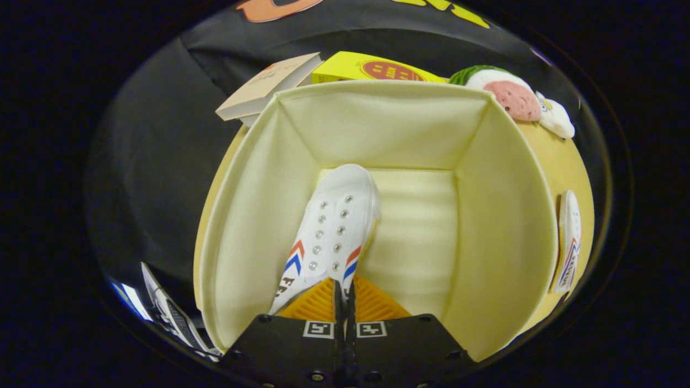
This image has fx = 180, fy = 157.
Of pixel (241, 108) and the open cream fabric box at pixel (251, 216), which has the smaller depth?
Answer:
The open cream fabric box at pixel (251, 216).
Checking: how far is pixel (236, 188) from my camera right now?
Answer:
10.7 cm.
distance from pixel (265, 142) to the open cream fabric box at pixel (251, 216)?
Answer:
6.9 cm.
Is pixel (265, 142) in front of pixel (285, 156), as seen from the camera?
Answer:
Yes.
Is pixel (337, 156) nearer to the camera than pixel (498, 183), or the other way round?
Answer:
Pixel (498, 183).
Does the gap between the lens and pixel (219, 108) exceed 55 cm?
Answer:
No.
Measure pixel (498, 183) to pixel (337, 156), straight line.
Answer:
17.3 cm.
